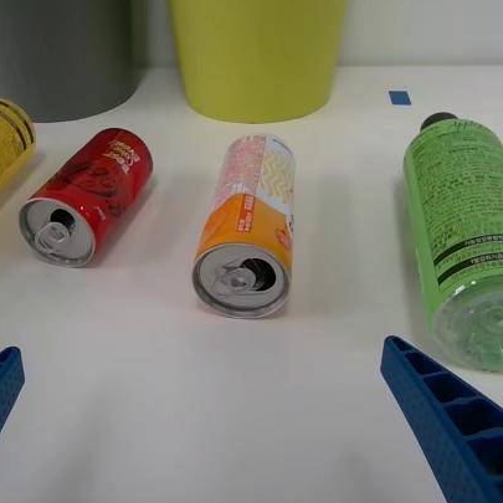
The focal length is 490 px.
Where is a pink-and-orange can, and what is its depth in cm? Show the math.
Location: (251, 222)
Endpoints: (208, 219), (292, 232)
Size in the image = sqrt((292 - 208)^2 + (232 - 219)^2) = 85 px
Real size ≈ 4.8 cm
Depth = focal length * real size / size in the image = 490 * 4.8 / 85 = 27.7 cm
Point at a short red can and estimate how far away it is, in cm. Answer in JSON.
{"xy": [91, 194], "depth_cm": 30.5}
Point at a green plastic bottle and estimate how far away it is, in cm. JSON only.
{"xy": [461, 229], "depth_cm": 23.1}
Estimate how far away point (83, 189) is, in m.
0.304
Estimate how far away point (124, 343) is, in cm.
26.2
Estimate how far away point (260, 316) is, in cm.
26.9
